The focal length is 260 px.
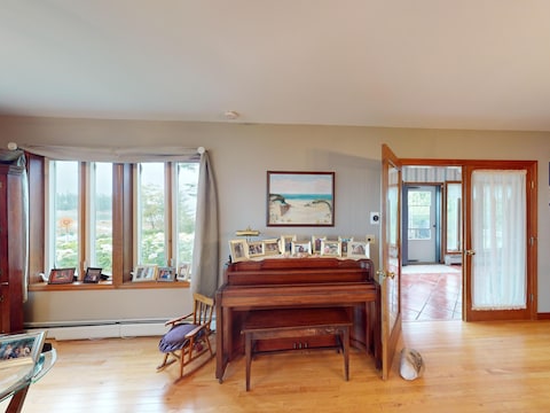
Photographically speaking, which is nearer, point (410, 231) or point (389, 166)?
point (389, 166)

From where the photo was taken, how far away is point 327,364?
233 cm

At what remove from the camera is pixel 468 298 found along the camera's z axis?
9.56 feet

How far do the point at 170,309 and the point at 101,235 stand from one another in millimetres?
1162

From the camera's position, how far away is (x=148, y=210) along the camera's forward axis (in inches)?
129

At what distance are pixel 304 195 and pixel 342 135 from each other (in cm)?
85

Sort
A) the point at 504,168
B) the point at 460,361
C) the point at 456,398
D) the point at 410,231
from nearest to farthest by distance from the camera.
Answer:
the point at 456,398, the point at 460,361, the point at 504,168, the point at 410,231

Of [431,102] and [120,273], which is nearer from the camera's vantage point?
[431,102]

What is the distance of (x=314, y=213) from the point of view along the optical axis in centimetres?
302

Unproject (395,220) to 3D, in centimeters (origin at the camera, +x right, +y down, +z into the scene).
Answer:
(135, 16, 264)

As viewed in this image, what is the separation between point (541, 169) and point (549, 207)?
0.50 meters

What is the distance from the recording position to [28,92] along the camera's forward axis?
8.28ft

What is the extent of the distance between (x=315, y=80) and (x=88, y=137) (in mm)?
2658

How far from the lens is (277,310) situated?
2.44m

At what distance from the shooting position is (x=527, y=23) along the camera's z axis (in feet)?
3.85

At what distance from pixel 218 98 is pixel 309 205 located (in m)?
1.48

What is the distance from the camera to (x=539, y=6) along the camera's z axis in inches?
41.9

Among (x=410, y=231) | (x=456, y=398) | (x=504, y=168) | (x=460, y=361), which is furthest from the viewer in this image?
(x=410, y=231)

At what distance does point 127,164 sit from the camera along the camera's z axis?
3194 millimetres

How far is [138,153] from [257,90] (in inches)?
64.6

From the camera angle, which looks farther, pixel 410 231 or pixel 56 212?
pixel 410 231

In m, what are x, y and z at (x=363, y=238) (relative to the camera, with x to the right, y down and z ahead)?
(1.11, 0.38, 2.99)

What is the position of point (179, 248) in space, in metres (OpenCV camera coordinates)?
(-1.09, 0.50, 3.25)
